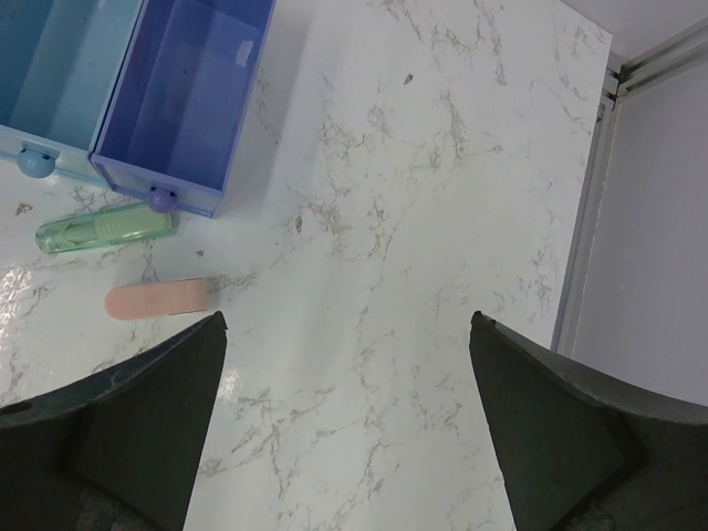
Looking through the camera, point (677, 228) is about 42.7 cm away.
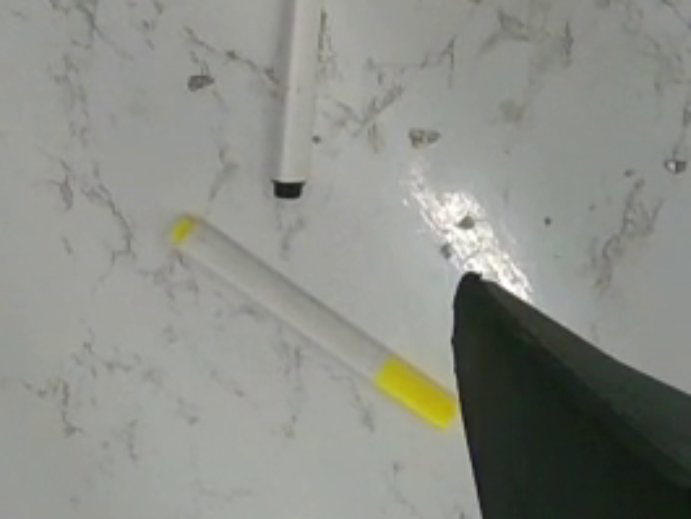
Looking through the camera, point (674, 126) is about 34.6 cm away.
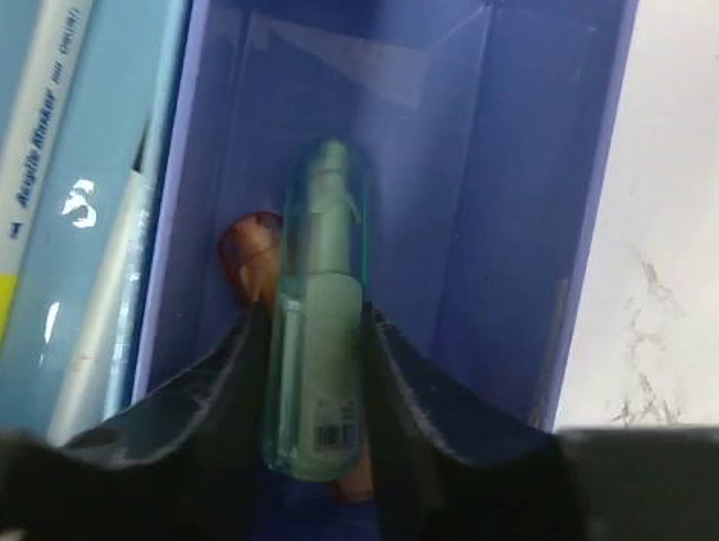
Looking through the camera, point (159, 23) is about 16.5 cm away.
